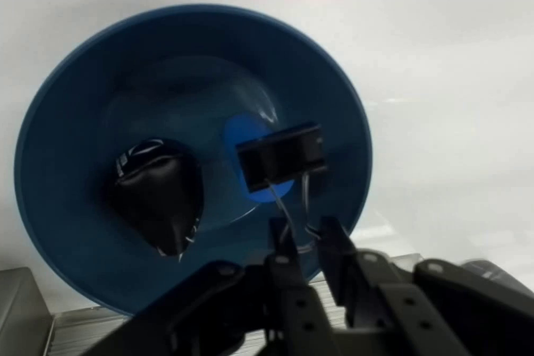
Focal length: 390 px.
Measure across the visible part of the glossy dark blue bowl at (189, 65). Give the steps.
Real span ≈ 16.6 cm
Edges: (19, 208), (349, 82)
Span in the image = √((349 − 19)² + (208 − 82)²) = 353 px
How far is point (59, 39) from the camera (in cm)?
21.2
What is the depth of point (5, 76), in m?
0.22
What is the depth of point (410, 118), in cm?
27.8
